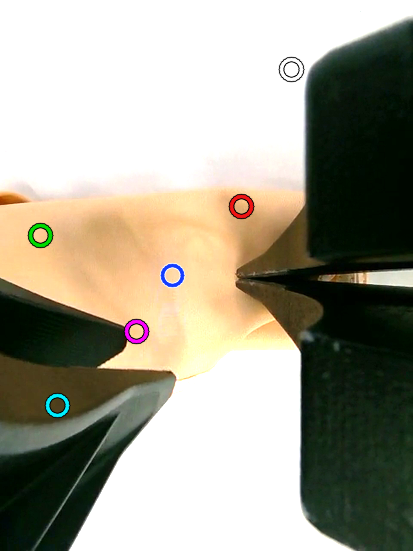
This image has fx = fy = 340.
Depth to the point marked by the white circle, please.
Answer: 5.9 inches
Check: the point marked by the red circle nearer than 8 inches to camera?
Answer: yes
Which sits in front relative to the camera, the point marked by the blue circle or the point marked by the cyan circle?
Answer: the point marked by the cyan circle
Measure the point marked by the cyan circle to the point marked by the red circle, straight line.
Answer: 4.5 inches
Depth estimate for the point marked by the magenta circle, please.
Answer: 6.7 inches
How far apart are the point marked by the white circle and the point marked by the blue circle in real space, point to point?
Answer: 4.3 inches
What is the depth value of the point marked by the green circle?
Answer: 6.7 inches
